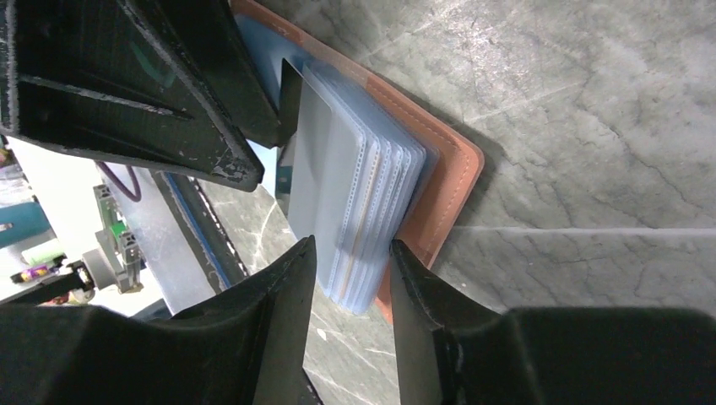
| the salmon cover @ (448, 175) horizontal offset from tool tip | 0.035 metres right |
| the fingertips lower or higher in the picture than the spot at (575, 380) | higher |
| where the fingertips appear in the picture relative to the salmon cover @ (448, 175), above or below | below |
